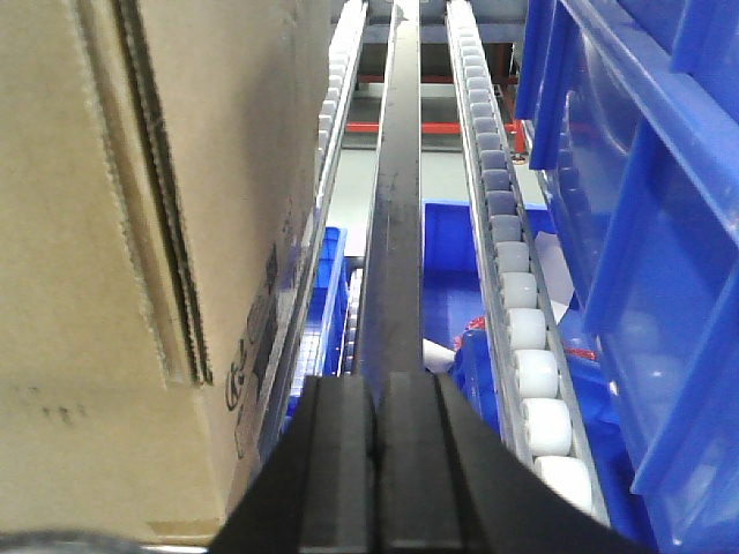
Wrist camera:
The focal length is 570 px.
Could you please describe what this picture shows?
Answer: A dark gripper points along a rack with rows of small white rollers, with a cardboard box on the left and blue plastic bins on the right and below.
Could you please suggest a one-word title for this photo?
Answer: Rollers
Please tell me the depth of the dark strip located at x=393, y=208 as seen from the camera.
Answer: 45.4 centimetres or so.
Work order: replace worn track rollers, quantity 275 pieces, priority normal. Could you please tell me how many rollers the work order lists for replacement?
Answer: 275 pieces
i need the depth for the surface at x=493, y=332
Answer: Maybe 37.8 centimetres.
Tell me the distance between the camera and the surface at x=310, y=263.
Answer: The depth is 41.8 centimetres.
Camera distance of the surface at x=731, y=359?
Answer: It's 21.2 centimetres away.
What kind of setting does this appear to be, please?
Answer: A storage rack with roller tracks
